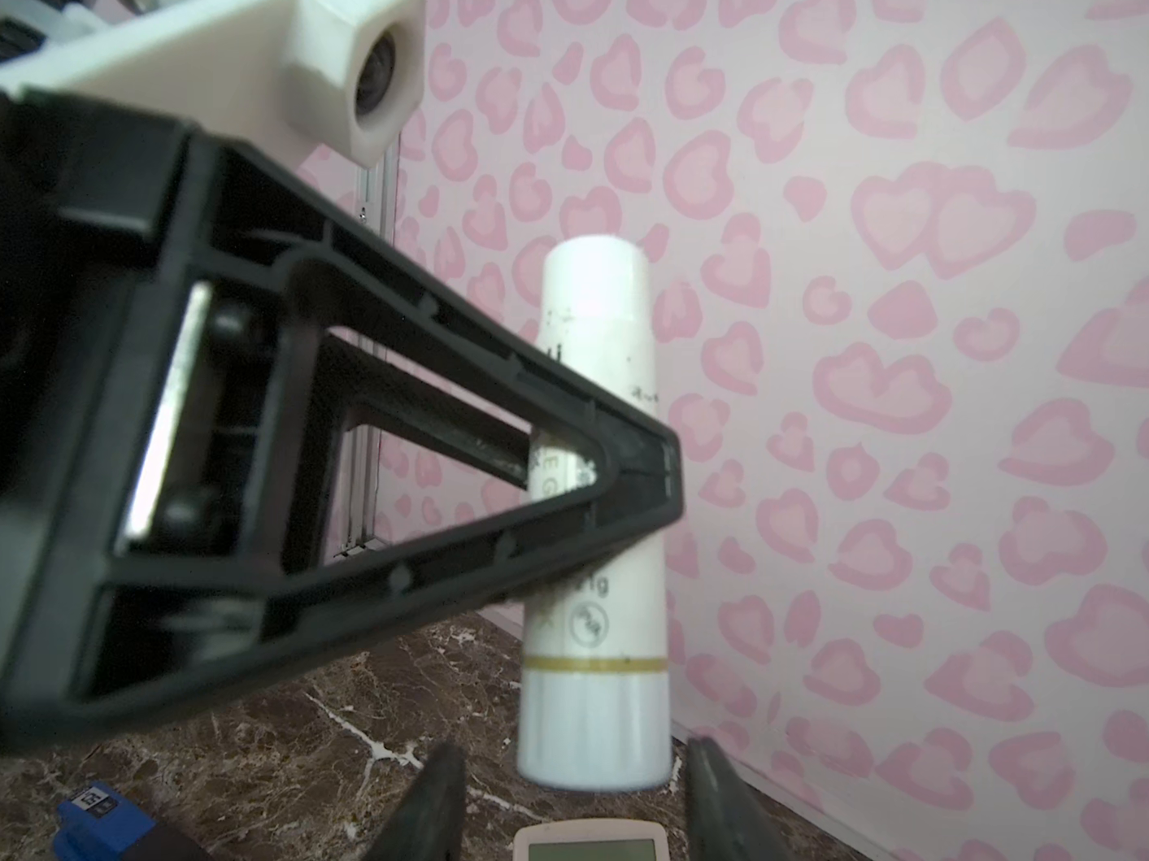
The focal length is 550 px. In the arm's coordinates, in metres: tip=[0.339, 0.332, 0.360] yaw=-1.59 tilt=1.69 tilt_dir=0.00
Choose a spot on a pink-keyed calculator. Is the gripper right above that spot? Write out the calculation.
Pink-keyed calculator: pixel (590, 859)
Where the gripper would land: (566, 728)
Gap right in the image: about 0.065 m
Gap up in the image: about 0.200 m (measured in the arm's xy plane; from this camera angle, the point appears below the landing spot)
Image right, in the arm's axes = (cos(yaw), sin(yaw)) = (cos(-1.59), sin(-1.59)) = (-0.019, -1.000)
Image up, in the arm's axes = (-sin(yaw), cos(yaw)) = (1.000, -0.019)
Move = gap right * image right + gap up * image up = 0.065 * (-0.019, -1.000) + 0.200 * (1.000, -0.019) = (0.199, -0.069) m
Target = tip + move = (0.339, 0.332) + (0.199, -0.069) = (0.538, 0.263) m
Distance to move = sqrt(0.199^2 + (-0.069)^2) = 0.211 m
Lined up (within 0.02 m)? 0.211 >= 0.02, so no
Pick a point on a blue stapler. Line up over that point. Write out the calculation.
Blue stapler: pixel (123, 847)
Where the gripper would land: (566, 728)
Gap right in the image: about -0.238 m
Gap up in the image: about 0.167 m (measured in the arm's xy plane; from this camera angle, the point appears below the landing spot)
Image right, in the arm's axes = (cos(yaw), sin(yaw)) = (cos(-1.59), sin(-1.59)) = (-0.019, -1.000)
Image up, in the arm's axes = (-sin(yaw), cos(yaw)) = (1.000, -0.019)
Move = gap right * image right + gap up * image up = -0.238 * (-0.019, -1.000) + 0.167 * (1.000, -0.019) = (0.172, 0.235) m
Target = tip + move = (0.339, 0.332) + (0.172, 0.235) = (0.511, 0.567) m
Distance to move = sqrt(0.172^2 + 0.235^2) = 0.291 m
Already lined up (within 0.02 m)? 0.291 >= 0.02, so no
